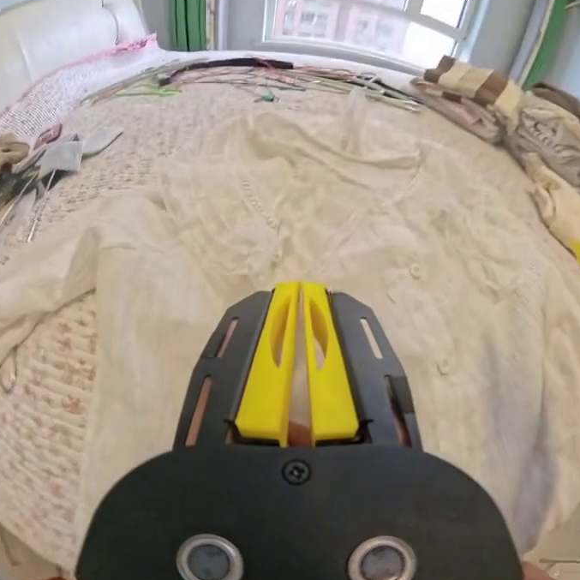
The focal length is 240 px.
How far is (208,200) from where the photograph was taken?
202mm

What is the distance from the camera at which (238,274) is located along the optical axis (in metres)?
0.173

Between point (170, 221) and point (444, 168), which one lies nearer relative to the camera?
point (170, 221)

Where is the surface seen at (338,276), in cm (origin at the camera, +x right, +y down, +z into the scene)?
(3.5, -1.0, 17.2)

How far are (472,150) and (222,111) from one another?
0.567 metres

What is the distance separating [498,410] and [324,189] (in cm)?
25.2

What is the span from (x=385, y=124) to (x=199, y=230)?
1.460 ft

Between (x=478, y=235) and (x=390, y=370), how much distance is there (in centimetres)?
25.3

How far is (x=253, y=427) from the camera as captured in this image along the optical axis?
0.063m

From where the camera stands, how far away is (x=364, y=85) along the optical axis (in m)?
0.531

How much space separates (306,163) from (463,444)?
29.9 cm

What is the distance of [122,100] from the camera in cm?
43.9

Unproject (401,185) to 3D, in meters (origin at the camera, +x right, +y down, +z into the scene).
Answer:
(0.135, -0.128, 0.260)

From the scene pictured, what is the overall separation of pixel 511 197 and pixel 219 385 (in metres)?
0.546

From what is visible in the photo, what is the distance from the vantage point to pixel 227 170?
0.227 meters

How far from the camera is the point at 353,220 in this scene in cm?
21.2

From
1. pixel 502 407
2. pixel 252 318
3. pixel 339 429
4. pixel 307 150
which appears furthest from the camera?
pixel 307 150

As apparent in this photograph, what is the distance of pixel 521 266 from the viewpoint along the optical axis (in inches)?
7.67

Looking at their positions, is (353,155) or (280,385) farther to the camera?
(353,155)

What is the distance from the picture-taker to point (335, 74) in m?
0.565

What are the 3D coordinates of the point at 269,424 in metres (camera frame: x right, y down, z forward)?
(-0.006, 0.038, 0.063)

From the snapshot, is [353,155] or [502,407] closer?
[502,407]

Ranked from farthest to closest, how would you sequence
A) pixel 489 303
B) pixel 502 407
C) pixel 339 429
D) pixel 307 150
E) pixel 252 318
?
1. pixel 307 150
2. pixel 489 303
3. pixel 502 407
4. pixel 252 318
5. pixel 339 429
